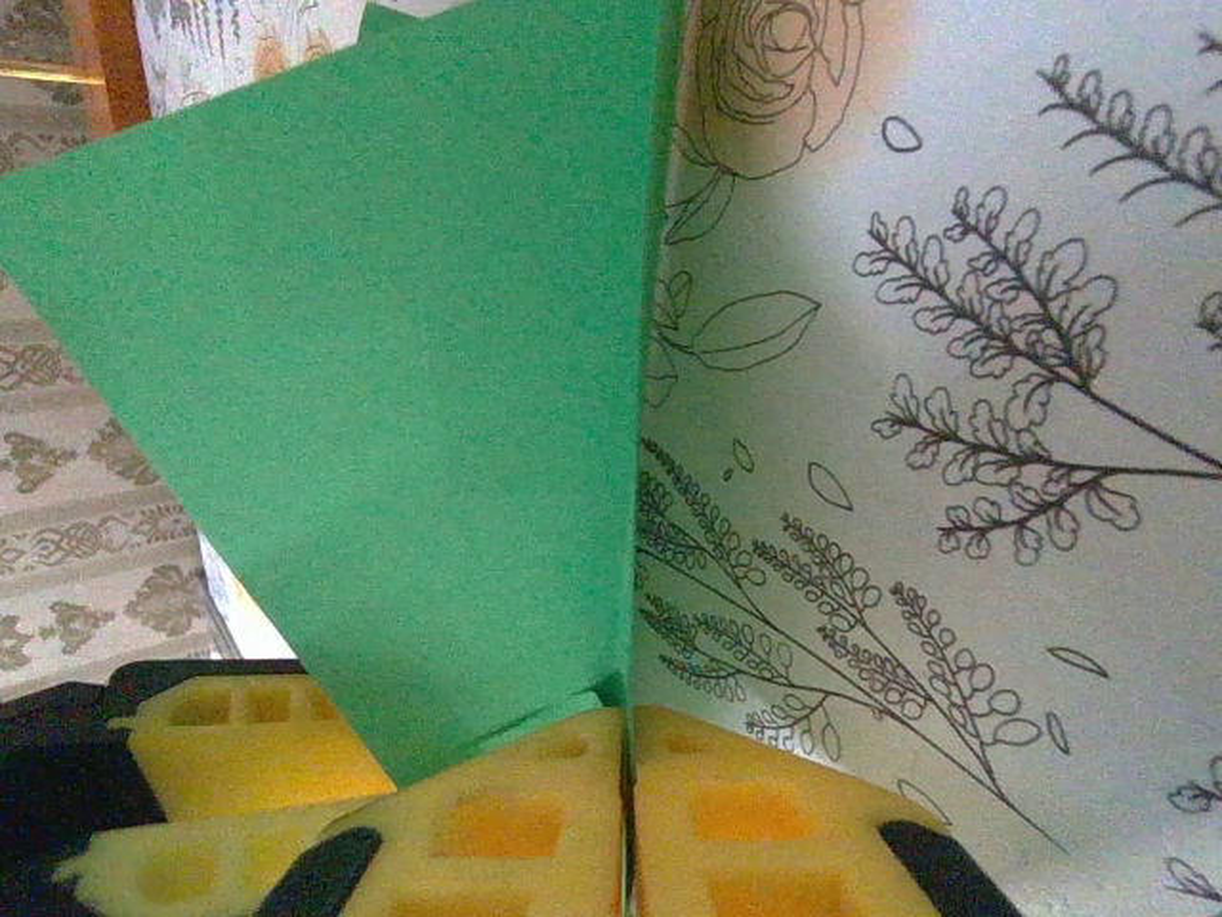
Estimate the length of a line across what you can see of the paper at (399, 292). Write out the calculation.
True span ≈ 8.3 cm
Edge pixels: (305, 68), (569, 696)
Apparent span = √((569 - 305)² + (696 - 68)²) = 681 px
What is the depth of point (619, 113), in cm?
7.9
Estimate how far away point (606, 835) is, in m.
0.06
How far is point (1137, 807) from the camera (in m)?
0.07
